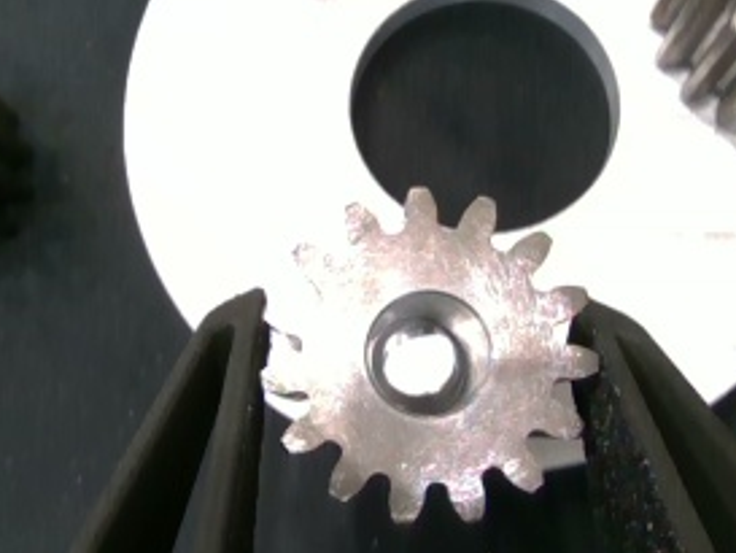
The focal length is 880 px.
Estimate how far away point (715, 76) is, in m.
0.16
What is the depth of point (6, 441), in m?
0.17
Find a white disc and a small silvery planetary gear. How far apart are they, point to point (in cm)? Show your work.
White disc: pixel (696, 241), depth ≈ 16.1 cm
Small silvery planetary gear: pixel (432, 365), depth ≈ 11.7 cm
Offset across the image ≈ 5.8 cm
Depth offset = 16.1 − 11.7 = 4.4 cm
Distance = √(offset across the image² + depth offset²) = √(5.8² + 4.4²) = 7.3 cm
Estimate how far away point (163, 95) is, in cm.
16.9
